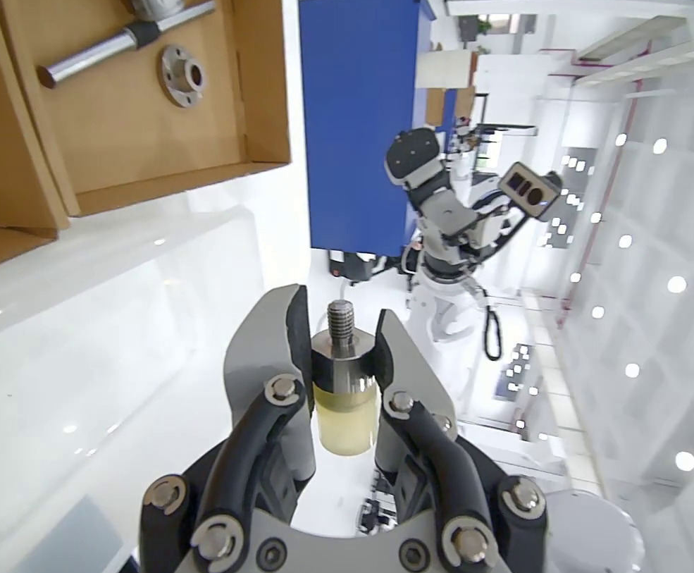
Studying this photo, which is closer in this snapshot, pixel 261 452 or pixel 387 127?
pixel 261 452

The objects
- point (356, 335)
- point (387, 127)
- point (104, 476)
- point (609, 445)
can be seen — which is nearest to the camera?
point (356, 335)

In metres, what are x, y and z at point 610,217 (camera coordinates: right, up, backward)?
(5.096, 1.348, -6.531)

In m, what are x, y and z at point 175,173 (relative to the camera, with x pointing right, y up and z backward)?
(-0.179, 0.118, -0.359)

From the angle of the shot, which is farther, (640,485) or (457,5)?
(457,5)

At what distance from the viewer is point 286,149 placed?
47.1 cm

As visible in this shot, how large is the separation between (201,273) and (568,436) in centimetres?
726.6

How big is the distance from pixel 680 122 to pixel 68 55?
25.538 ft

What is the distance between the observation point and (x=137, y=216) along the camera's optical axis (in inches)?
12.56

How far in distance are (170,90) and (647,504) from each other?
6929mm

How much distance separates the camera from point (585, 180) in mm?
6831

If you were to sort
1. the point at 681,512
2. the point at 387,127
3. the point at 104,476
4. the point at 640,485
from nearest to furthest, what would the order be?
the point at 104,476 → the point at 387,127 → the point at 681,512 → the point at 640,485

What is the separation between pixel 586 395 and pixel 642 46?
20.716 feet

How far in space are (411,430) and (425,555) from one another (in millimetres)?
28

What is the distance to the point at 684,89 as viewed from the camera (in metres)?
5.21

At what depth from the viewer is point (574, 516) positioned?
1.266 ft

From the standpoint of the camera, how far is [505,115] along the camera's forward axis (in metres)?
6.82

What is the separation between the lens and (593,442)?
5443 millimetres

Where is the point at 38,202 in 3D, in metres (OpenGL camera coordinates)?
(-0.176, 0.049, -0.186)

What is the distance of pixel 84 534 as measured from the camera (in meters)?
0.28

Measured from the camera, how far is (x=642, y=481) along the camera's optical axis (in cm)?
443.1

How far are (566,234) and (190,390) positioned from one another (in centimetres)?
832.0

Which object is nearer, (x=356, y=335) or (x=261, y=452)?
(x=261, y=452)
